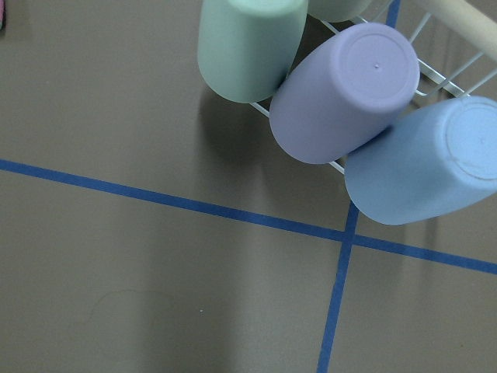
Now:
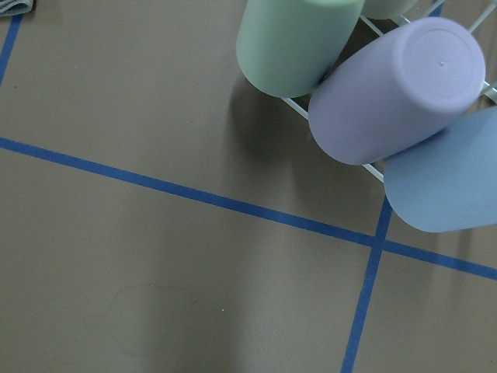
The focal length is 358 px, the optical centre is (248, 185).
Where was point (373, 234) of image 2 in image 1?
[342, 229]
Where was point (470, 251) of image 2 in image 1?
[437, 241]
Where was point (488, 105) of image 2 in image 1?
[446, 97]
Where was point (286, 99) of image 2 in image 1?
[252, 104]
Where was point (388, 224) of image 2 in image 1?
[357, 219]
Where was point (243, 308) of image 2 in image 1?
[221, 307]
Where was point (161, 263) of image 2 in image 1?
[139, 268]
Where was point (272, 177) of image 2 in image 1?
[243, 179]
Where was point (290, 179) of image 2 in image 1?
[260, 180]
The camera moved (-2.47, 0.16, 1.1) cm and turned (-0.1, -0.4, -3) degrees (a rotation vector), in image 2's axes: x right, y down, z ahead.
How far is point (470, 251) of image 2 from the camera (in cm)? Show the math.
Match in image 1: (437, 241)
Lens distortion: small
Without the rotation = (437, 241) rotated by (0.1, 0.4, 3) degrees = (437, 250)
Disparity in x = 437 - 470 = -33 px
Pixels from centre = 437 - 248 = 189 px
Depth = (focal length * move right - pixels from centre * move ahead) / disparity = (358 * (-2.47) - 189 * 1.1) / (-33) = (-884.26 - 207.9) / (-33) = -1092.16 / (-33) = 33.1 cm
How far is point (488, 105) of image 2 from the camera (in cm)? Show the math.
Match in image 1: (446, 97)
Lens distortion: small
Without the rotation = (446, 97) rotated by (0.1, 0.4, 3) degrees = (454, 107)
Disparity in x = 454 - 488 = -34 px
Pixels from centre = 454 - 248 = 206 px
Depth = (focal length * move right - pixels from centre * move ahead) / disparity = (358 * (-2.47) - 206 * 1.1) / (-34) = (-884.26 - 226.6) / (-34) = -1110.86 / (-34) = 32.7 cm
